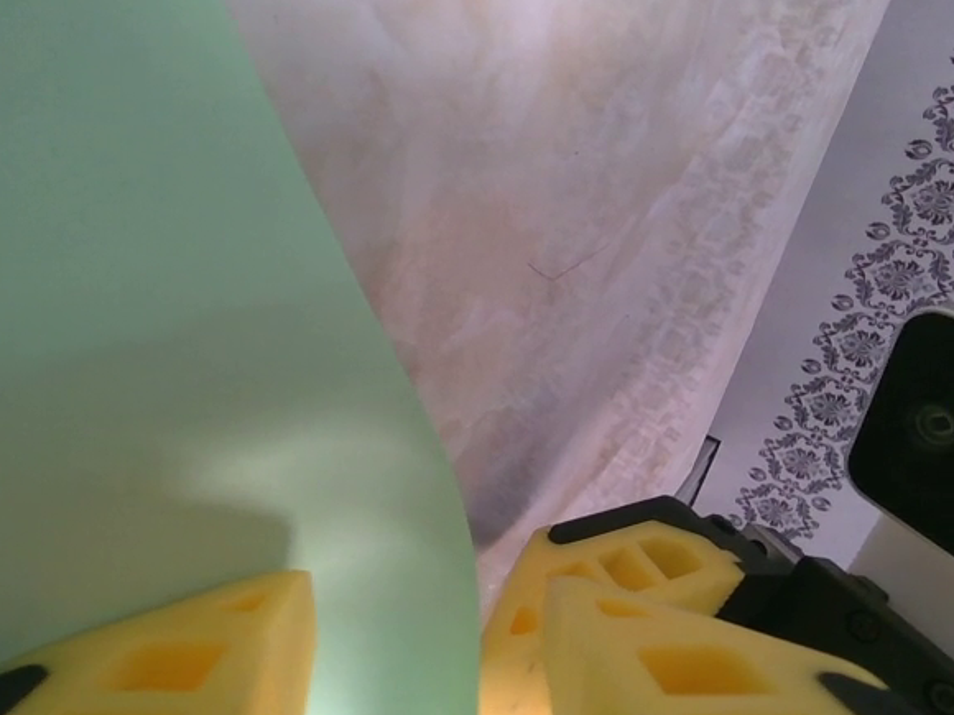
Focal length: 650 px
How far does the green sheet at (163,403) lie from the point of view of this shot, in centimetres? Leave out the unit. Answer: 6.6
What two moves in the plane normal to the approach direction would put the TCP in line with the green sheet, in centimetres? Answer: left: 2.7 / up: 4.0
